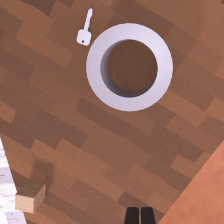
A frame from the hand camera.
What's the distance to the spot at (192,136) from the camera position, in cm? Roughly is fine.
~38 cm.
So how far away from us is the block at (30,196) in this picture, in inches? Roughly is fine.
~16 in.
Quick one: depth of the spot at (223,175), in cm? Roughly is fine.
~102 cm.
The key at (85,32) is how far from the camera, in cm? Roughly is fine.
~36 cm.
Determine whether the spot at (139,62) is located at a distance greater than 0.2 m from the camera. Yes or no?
Yes.
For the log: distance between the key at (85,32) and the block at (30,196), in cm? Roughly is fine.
~27 cm.
